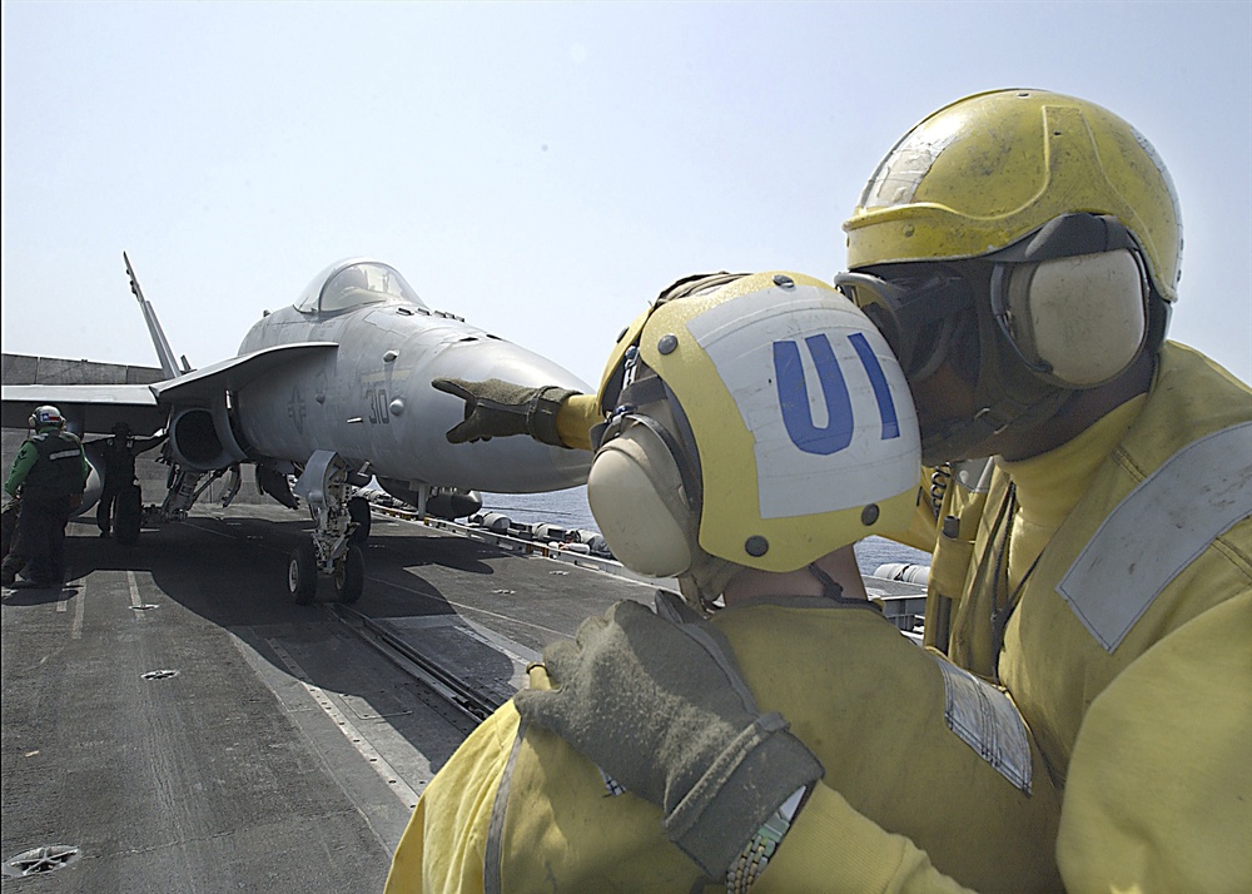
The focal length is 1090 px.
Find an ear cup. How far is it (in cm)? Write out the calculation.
Location: (1074, 314)
Endpoints: (992, 307), (1146, 319)
Size in the image = √((1146 − 992)² + (319 − 307)²) = 154 px
Actual size ≈ 13.1 cm
Distance from the camera = focal length × actual size ÷ size in the image = 1090 × 13.1 ÷ 154 = 92.7 cm
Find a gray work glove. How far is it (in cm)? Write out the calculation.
Location: (674, 726)
Endpoints: (561, 641), (771, 814)
Size in the image = √((771 − 561)² + (814 − 641)²) = 272 px
Actual size ≈ 19.3 cm
Distance from the camera = focal length × actual size ÷ size in the image = 1090 × 19.3 ÷ 272 = 77.3 cm
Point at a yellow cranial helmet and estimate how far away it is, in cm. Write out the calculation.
Location: (1014, 183)
Endpoints: (862, 195), (1169, 178)
Size in the image = √((1169 − 862)² + (195 − 178)²) = 307 px
Actual size ≈ 27.7 cm
Distance from the camera = focal length × actual size ÷ size in the image = 1090 × 27.7 ÷ 307 = 98.3 cm
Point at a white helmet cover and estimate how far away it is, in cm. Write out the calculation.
Location: (781, 421)
Endpoints: (716, 288), (844, 544)
Size in the image = √((844 − 716)² + (544 − 288)²) = 286 px
Actual size ≈ 22.5 cm
Distance from the camera = focal length × actual size ÷ size in the image = 1090 × 22.5 ÷ 286 = 85.8 cm
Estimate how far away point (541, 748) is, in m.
0.818
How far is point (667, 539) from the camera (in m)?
0.869
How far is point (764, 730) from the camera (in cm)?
75.3
